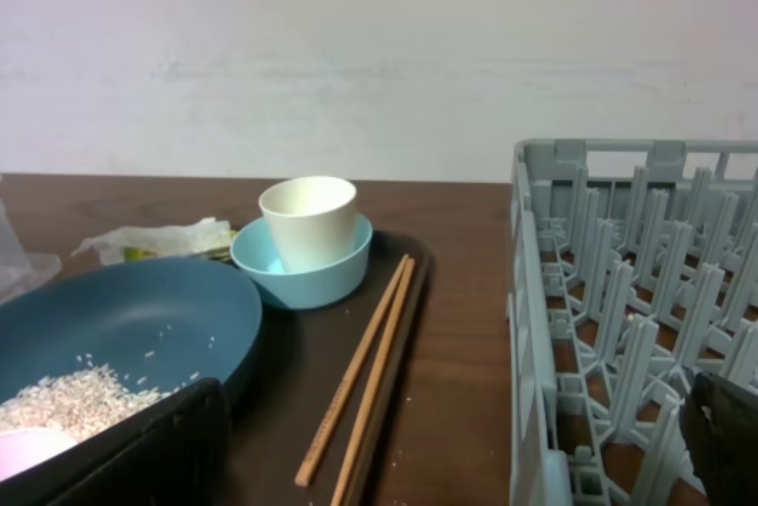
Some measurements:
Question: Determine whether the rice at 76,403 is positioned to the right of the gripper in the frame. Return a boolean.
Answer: False

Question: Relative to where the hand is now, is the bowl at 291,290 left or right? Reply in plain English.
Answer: Left, that's it.

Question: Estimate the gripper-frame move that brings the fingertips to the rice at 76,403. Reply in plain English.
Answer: Measured from the fingertips in the gripper frame, the rice at 76,403 lies 24.3 cm to the left, 14.5 cm down and 15.5 cm forward.

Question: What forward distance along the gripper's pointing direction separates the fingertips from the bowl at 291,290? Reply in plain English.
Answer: Around 24.6 cm to go.

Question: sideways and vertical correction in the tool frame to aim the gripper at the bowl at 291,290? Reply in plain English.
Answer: The gripper should go 12.6 cm to the left and 11.3 cm down.

